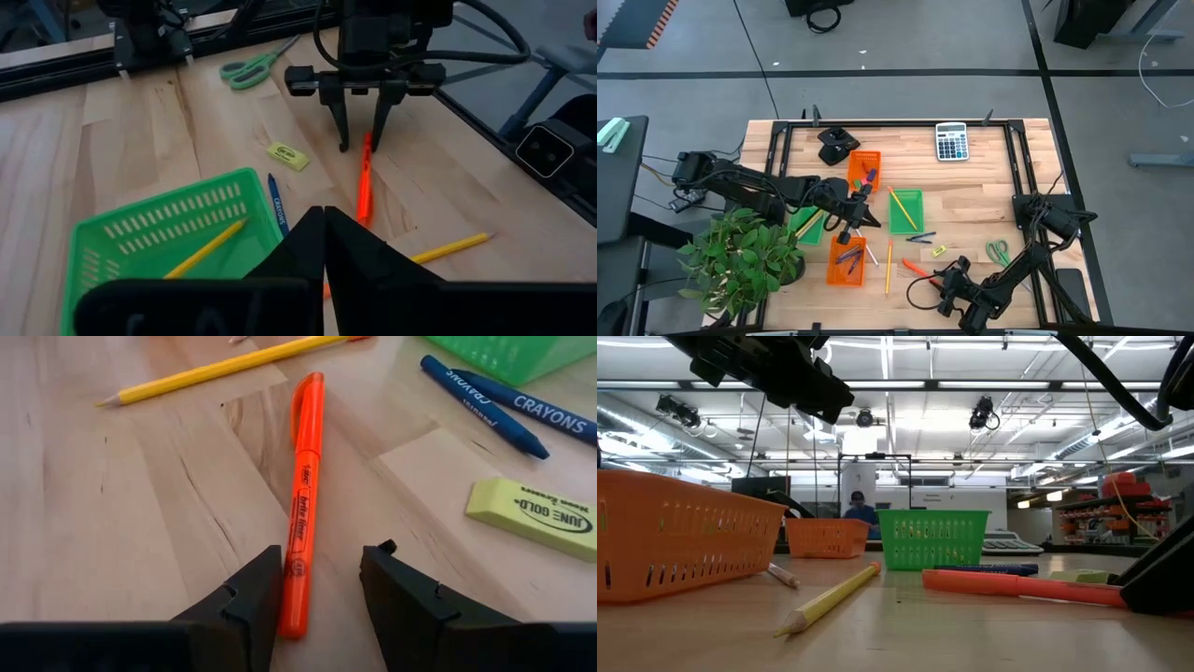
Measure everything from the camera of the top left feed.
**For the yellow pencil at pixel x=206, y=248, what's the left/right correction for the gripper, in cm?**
left: 9.1

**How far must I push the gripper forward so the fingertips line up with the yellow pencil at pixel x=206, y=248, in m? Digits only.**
0.125

